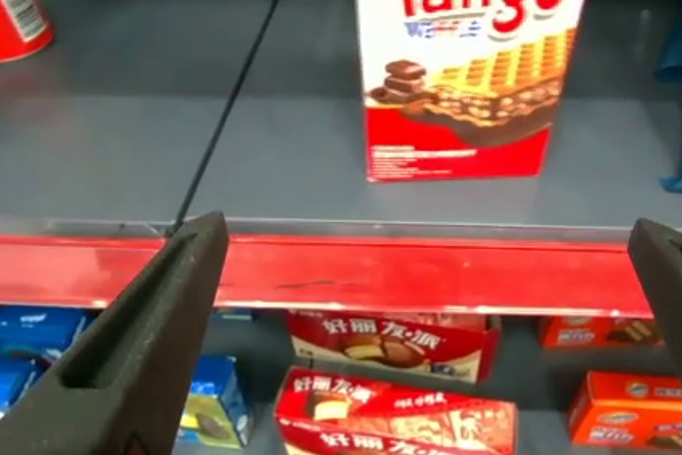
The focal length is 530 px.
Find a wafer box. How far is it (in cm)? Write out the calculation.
Location: (470, 63)
Opposite edges: (362, 70), (566, 70)
Size in pixels = 566 - 362 = 204 px
Actual size ≈ 10.3 cm
Depth = focal length × actual size / size in pixels = 530 × 10.3 / 204 = 26.8 cm
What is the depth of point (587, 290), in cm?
28.5
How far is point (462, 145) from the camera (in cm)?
29.6
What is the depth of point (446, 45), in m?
0.252
